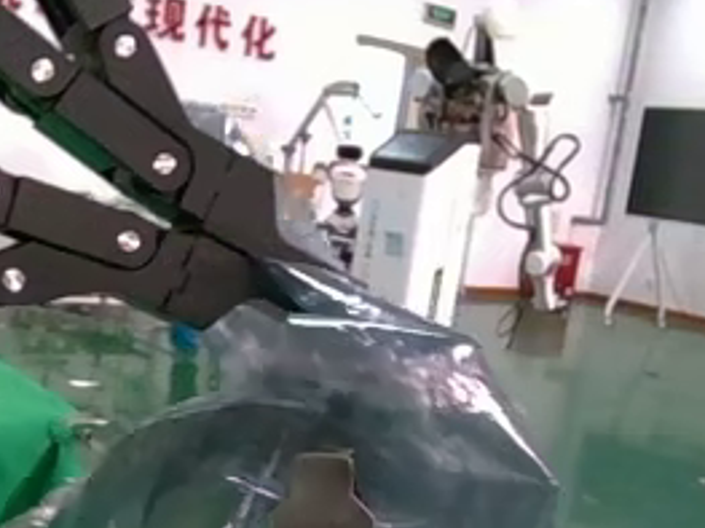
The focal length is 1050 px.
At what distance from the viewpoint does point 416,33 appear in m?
8.031

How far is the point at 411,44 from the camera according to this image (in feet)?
26.265

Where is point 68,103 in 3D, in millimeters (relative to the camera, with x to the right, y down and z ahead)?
(-51, -29, 189)

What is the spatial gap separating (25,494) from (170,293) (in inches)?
48.84

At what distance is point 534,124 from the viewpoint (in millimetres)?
3212

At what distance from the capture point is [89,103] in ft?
0.624

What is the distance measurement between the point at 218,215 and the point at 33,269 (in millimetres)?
37

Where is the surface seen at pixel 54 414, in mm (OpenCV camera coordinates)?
(-401, 202, 1378)

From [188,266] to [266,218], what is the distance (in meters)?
0.018

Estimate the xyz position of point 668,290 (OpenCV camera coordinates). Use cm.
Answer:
(243.1, 22.3, 836.1)

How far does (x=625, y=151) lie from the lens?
8.821 m

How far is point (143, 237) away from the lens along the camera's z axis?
19.8cm

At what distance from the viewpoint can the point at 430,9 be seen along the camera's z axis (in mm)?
8068

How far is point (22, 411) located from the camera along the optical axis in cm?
137.5

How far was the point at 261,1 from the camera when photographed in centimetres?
722.2
